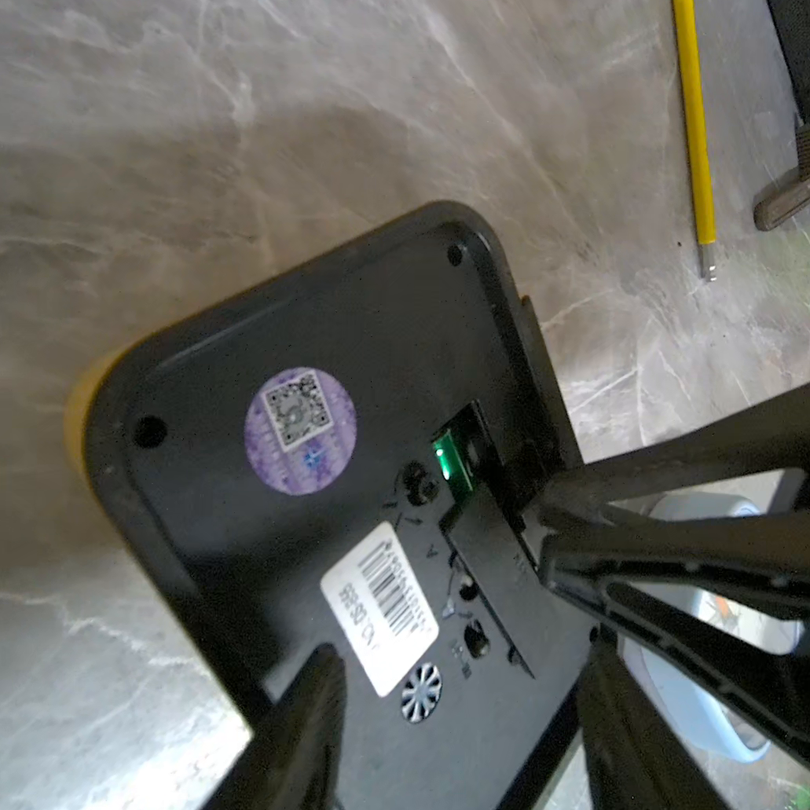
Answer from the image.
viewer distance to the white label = 11 centimeters
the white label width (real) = 2 centimeters
